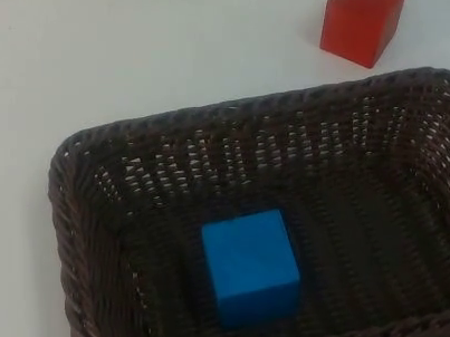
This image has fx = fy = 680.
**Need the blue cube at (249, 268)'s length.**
around 7.3 centimetres

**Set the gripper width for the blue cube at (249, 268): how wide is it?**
Close to 5.2 centimetres.

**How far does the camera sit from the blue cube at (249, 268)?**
Close to 39.5 centimetres.

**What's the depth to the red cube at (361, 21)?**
About 53.6 centimetres from the camera.

